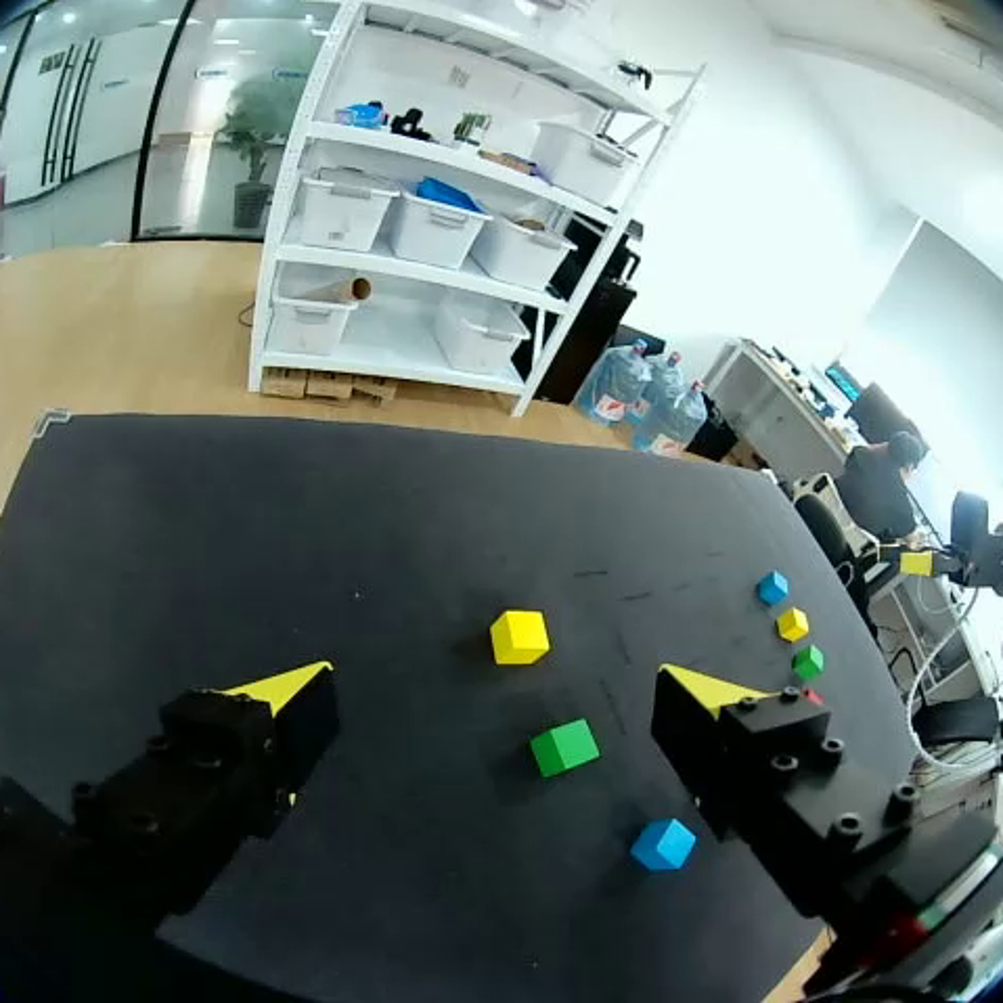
How far should the jaws open to grab the yellow cube?
=> 40 mm
